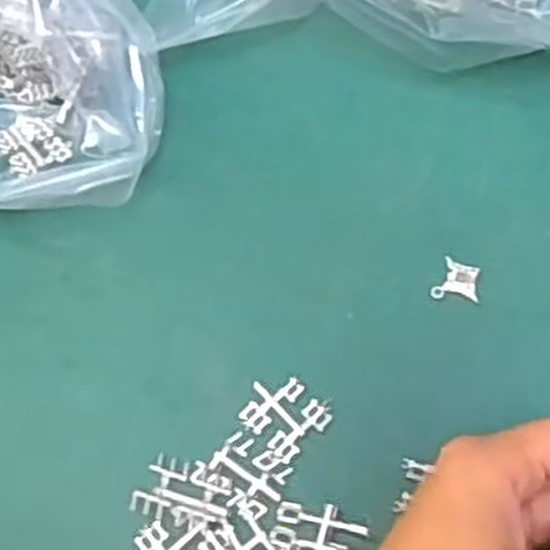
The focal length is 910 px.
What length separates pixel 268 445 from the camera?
34.5cm

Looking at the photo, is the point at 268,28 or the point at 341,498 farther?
the point at 268,28

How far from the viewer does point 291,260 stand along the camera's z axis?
0.377 metres

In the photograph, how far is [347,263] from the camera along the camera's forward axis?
37.3cm

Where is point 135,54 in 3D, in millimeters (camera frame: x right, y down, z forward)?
(-56, -88, 367)

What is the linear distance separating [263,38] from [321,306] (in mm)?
135

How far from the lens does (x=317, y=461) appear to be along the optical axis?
1.123 ft

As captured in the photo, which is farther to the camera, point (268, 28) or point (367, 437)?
point (268, 28)

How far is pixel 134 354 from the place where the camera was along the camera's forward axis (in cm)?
36.5

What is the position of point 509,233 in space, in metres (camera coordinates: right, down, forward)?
(0.096, -0.017, 0.369)

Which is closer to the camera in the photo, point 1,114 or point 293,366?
point 293,366

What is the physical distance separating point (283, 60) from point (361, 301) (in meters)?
0.124

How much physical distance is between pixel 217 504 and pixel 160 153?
0.152m

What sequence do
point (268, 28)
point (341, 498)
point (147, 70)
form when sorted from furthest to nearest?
point (268, 28) > point (147, 70) > point (341, 498)

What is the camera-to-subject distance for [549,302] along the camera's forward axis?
357 mm

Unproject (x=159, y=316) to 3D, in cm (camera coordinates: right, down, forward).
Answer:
(-4.5, 1.6, 37.1)

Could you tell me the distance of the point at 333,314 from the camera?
364 mm

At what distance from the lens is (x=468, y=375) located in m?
0.350

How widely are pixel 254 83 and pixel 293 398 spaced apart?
0.484ft

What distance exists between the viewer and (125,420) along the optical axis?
0.354m

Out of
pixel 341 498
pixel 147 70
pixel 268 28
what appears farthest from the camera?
pixel 268 28

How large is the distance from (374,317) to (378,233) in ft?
0.121

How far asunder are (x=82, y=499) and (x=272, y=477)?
6.9 centimetres
